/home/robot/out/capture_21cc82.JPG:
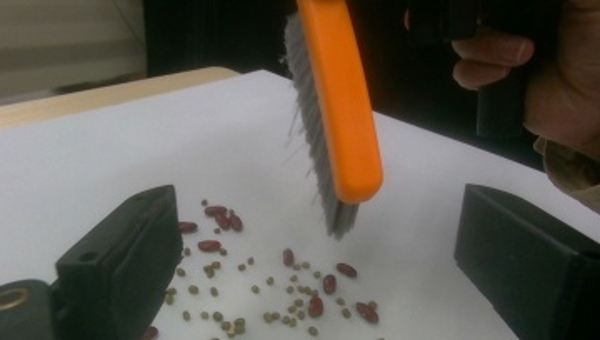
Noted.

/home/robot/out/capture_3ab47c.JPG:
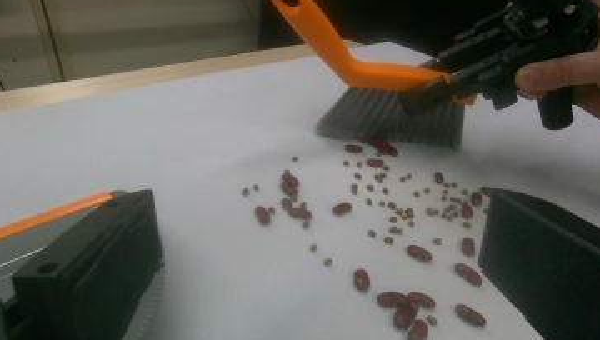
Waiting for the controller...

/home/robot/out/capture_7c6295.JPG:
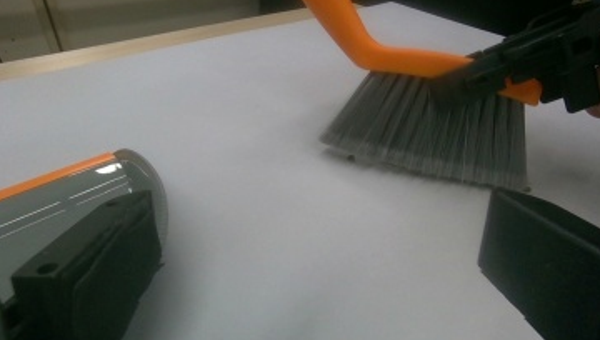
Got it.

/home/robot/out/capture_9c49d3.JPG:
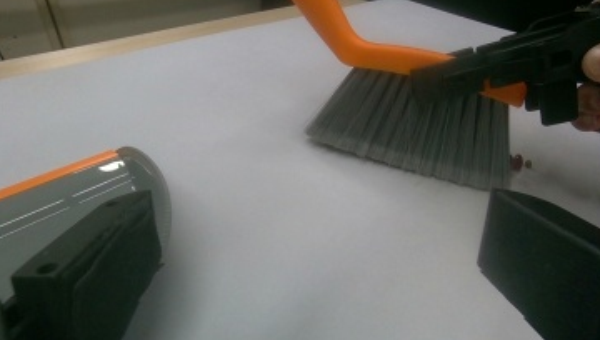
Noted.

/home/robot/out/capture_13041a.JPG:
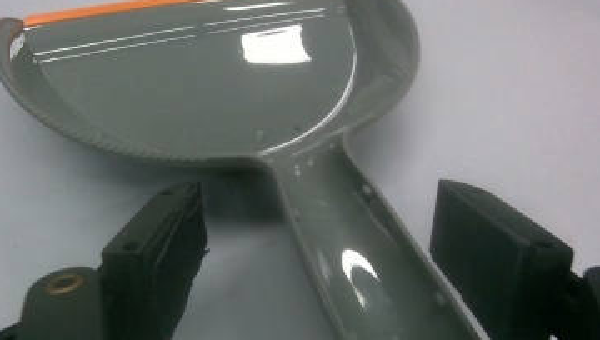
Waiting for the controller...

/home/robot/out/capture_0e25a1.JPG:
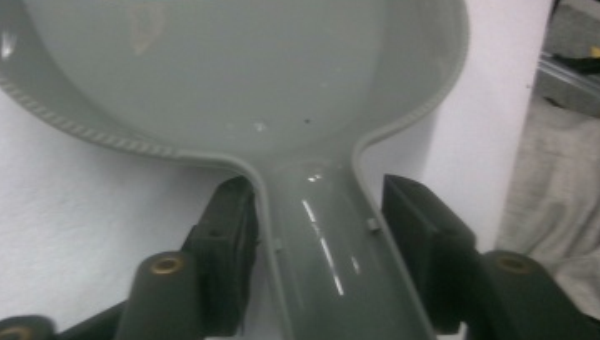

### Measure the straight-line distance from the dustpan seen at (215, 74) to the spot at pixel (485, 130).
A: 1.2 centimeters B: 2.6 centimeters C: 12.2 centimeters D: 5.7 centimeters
C

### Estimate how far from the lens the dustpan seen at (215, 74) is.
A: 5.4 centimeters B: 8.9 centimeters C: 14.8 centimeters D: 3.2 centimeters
C

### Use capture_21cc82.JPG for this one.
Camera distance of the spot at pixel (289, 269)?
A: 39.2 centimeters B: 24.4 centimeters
B

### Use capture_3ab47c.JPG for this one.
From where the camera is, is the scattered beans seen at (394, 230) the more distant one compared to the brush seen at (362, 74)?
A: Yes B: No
B

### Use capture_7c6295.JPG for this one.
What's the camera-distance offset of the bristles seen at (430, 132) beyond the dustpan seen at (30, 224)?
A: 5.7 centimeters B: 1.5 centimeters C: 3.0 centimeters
A

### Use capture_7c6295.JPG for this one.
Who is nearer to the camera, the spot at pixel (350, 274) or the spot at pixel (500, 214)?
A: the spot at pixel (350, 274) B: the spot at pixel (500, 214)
B

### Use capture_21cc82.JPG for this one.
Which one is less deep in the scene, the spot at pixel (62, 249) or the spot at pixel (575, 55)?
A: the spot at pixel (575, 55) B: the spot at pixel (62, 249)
A

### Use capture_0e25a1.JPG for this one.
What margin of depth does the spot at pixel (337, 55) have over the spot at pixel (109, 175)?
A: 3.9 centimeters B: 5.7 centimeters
A

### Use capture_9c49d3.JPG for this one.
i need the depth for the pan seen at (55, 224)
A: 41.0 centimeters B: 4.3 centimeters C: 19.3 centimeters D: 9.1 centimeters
C

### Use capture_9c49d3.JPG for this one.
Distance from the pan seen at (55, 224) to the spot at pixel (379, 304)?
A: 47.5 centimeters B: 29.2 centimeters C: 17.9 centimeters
C

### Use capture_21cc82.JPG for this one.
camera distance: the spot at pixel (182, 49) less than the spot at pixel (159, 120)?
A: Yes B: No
B

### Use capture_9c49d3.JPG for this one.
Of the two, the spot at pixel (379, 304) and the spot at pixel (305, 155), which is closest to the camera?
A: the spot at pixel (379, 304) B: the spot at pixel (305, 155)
A

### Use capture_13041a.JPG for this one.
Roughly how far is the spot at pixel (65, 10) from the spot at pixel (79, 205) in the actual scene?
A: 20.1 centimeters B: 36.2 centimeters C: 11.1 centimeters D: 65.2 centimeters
C

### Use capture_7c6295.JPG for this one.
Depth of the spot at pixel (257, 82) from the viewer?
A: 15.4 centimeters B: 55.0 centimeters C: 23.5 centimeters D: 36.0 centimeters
D

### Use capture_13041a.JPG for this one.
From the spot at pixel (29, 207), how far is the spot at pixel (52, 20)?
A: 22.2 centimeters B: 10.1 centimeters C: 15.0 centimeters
B

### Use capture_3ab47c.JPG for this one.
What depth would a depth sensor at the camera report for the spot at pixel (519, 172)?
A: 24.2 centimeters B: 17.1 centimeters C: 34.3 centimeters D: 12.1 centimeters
C

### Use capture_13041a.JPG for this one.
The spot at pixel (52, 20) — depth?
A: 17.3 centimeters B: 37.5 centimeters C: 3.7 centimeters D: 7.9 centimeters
A

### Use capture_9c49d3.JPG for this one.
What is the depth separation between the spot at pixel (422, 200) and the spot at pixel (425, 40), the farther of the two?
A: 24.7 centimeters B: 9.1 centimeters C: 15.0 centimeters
A

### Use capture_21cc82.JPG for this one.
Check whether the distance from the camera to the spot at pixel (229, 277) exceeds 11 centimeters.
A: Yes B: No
A

